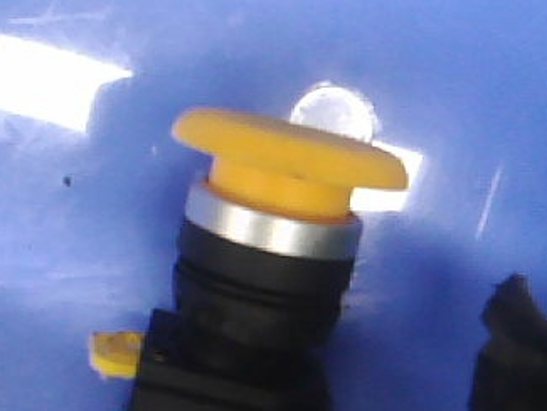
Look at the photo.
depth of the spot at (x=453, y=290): 15.8 cm
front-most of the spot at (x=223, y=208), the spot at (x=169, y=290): The spot at (x=223, y=208)
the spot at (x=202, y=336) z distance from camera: 13.2 cm
